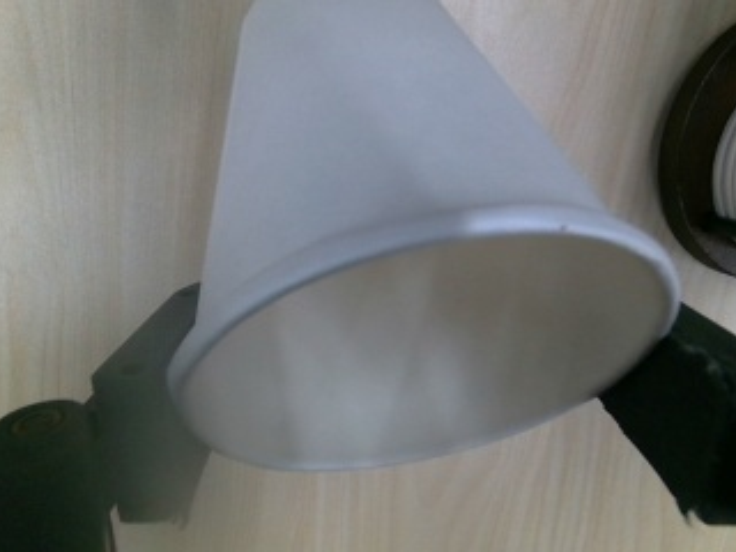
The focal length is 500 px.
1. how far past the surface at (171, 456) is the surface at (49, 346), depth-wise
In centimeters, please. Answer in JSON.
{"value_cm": 11.7}
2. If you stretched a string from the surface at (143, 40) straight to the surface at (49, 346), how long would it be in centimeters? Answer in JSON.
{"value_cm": 11.6}
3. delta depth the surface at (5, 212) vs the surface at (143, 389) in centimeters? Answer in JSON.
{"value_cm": 10.7}
